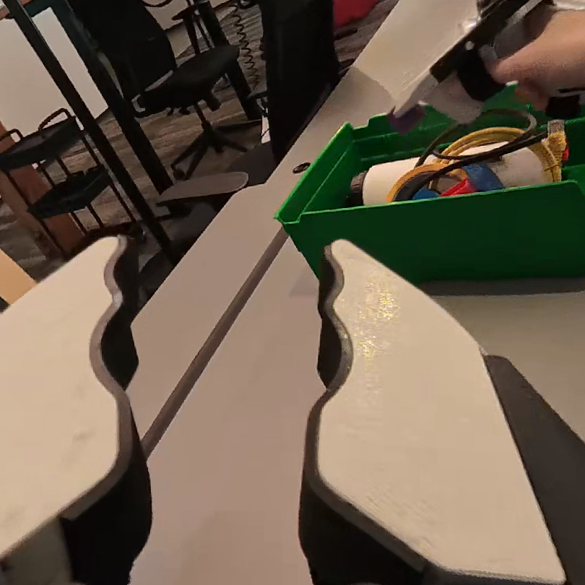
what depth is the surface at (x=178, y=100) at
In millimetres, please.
Roughly 2914 mm.

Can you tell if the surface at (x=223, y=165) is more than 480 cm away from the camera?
no

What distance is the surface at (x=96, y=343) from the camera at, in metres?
It's roughly 0.092 m from the lens.

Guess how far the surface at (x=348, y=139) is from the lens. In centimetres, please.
It's roughly 73.8 cm from the lens.

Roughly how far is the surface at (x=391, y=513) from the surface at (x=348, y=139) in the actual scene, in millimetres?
705 mm or so.

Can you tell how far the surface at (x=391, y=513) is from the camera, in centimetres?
I'd say 7.1 cm.

